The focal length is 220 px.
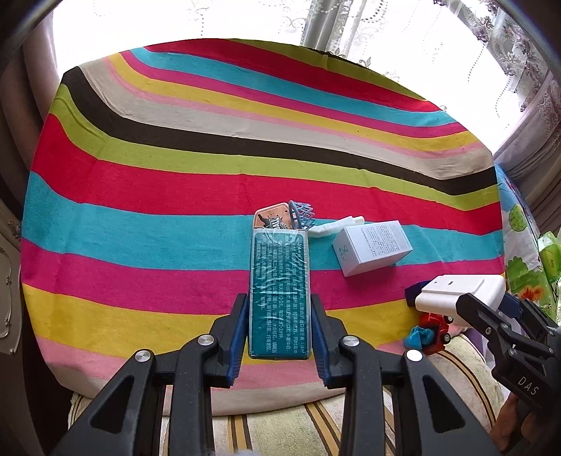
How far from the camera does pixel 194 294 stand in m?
0.18

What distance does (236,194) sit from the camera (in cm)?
24.9

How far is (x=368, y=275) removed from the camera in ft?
0.74

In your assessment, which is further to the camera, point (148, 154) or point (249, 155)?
point (249, 155)

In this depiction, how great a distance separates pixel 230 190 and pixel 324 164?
0.16 metres

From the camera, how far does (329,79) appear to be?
0.42 metres

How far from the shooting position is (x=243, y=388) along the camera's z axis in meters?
0.15

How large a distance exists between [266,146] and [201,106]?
146 mm

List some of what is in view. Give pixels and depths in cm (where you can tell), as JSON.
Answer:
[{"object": "striped woven cloth", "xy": [210, 168], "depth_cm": 26.1}, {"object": "film-wrapped teal box", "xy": [279, 291]}]

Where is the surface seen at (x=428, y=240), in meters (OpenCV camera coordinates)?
(0.236, -0.003, 0.276)

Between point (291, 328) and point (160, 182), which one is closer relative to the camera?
point (291, 328)

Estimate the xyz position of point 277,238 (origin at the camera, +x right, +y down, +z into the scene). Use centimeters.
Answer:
(0.1, -0.2, 11.5)

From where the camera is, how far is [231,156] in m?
0.28

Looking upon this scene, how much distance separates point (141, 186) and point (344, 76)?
0.54 meters

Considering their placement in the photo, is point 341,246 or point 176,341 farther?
point 341,246

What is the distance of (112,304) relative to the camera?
0.15 meters

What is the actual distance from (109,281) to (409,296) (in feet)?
1.04

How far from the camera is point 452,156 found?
0.39m
